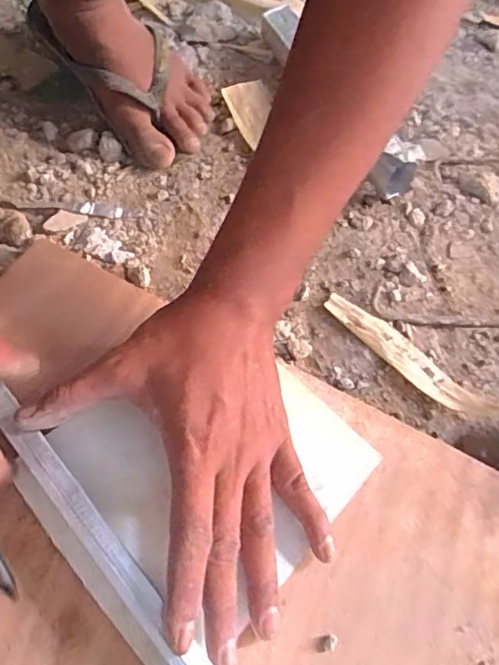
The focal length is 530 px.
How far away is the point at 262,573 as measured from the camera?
0.935 ft

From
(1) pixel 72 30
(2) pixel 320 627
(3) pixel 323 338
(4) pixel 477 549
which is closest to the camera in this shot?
(2) pixel 320 627

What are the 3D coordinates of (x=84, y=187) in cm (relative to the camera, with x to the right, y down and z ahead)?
(-14.6, -12.8, 44.5)

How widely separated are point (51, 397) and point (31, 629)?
114 mm

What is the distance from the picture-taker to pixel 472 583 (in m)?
0.312

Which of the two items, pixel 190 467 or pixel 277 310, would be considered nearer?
pixel 190 467

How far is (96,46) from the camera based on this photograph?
432mm

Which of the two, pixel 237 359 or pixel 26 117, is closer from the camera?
pixel 237 359

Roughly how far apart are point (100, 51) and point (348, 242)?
270mm

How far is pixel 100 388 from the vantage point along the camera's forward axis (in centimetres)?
28.2

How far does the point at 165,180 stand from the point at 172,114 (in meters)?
0.061

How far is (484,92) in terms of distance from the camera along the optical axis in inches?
21.08

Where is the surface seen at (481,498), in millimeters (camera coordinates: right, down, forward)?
(134, 95, 332)

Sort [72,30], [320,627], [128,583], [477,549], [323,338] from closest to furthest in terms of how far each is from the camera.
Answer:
1. [128,583]
2. [320,627]
3. [477,549]
4. [323,338]
5. [72,30]

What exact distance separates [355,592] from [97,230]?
12.13 inches

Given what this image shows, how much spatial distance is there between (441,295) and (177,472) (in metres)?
0.260

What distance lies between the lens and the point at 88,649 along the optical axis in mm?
273

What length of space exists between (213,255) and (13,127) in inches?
12.58

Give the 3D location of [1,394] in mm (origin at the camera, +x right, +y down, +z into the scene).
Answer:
(-142, 35, 296)

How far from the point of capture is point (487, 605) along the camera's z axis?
1.008 ft

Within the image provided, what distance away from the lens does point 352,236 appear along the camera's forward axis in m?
0.439

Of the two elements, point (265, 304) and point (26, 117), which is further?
point (26, 117)

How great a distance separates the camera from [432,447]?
0.342 m
